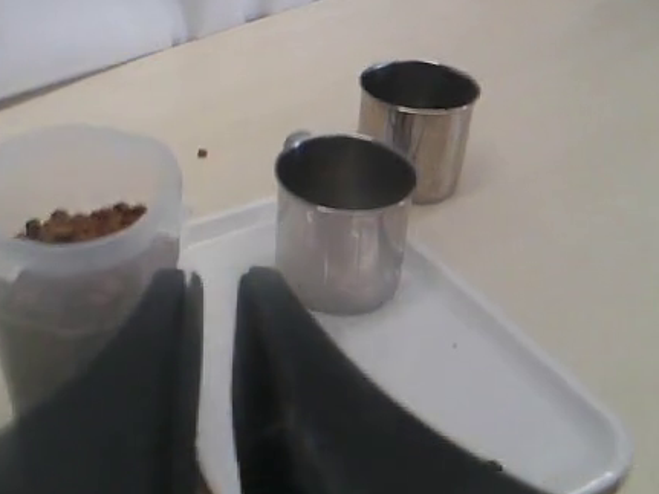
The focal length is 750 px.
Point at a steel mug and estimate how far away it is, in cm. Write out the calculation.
Pixel: (344, 182)
Edge pixels: (340, 314), (346, 134)
Size in pixels = √((346 - 340)² + (314 - 134)²) = 180 px
Actual size ≈ 11.0 cm
Depth = focal length · actual size / size in pixels = 750 · 11.0 / 180 = 45.8 cm
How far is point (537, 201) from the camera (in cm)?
53.8
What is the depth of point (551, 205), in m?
0.532
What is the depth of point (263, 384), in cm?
8.2
